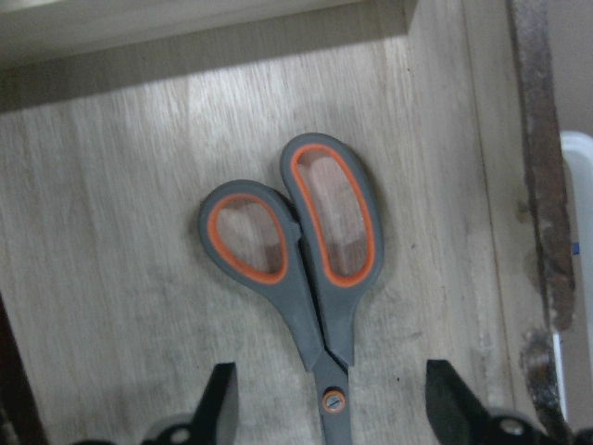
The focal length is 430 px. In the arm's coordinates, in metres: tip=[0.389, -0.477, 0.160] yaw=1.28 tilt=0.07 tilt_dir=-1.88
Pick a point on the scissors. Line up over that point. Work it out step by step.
Scissors: at (316, 296)
Spot straight below the gripper: (331, 346)
Error right in the image ≈ -0.007 m
Error up in the image ≈ 0.023 m
Image right, in the arm's axes = (cos(yaw), sin(yaw)) = (cos(1.28), sin(1.28)) = (0.287, 0.958)
Image up, in the arm's axes = (-sin(yaw), cos(yaw)) = (-0.958, 0.287)
Move = error right × image right + error up × image up = -0.007 × (0.287, 0.958) + 0.023 × (-0.958, 0.287) = (-0.024, 0.000) m
Goal = tip + move = (0.389, -0.477) + (-0.024, 0.000) = (0.365, -0.477) m
Length of the move = √((-0.024)² + 0.000²) = 0.024 m
Lined up before the move (within 0.02 m)? 0.024 ≥ 0.02, so no
